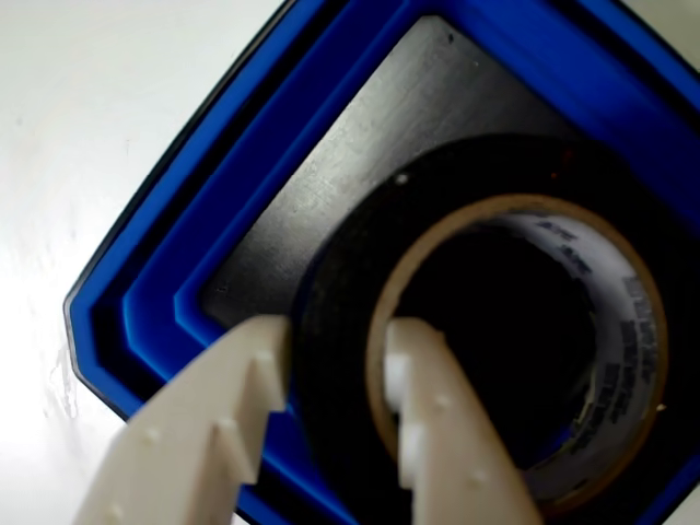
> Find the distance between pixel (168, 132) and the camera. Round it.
18 cm.
